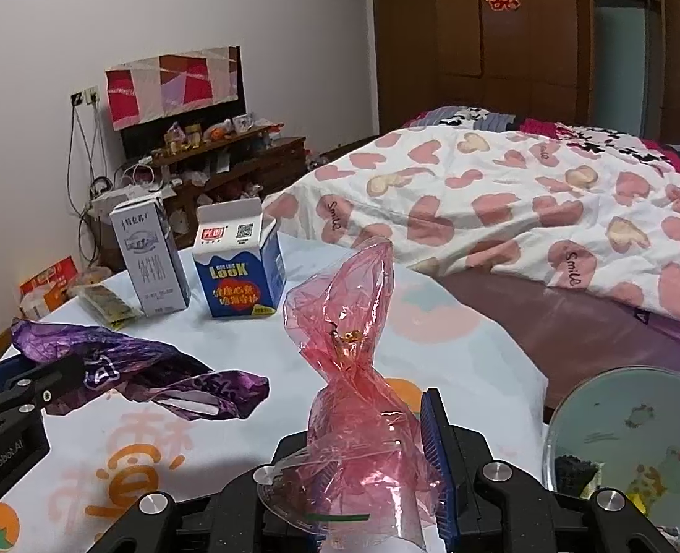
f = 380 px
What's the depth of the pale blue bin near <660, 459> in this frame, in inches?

About 10.0 in.

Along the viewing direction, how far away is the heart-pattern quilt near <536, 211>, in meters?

About 0.711 m.

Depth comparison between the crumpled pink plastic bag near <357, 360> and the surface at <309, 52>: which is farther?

The surface at <309, 52>.

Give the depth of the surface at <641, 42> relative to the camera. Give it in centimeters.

About 229.5 cm.

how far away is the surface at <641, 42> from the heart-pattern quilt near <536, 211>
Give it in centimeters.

About 365.5 cm.

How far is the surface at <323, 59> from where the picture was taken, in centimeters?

About 316.7 cm.

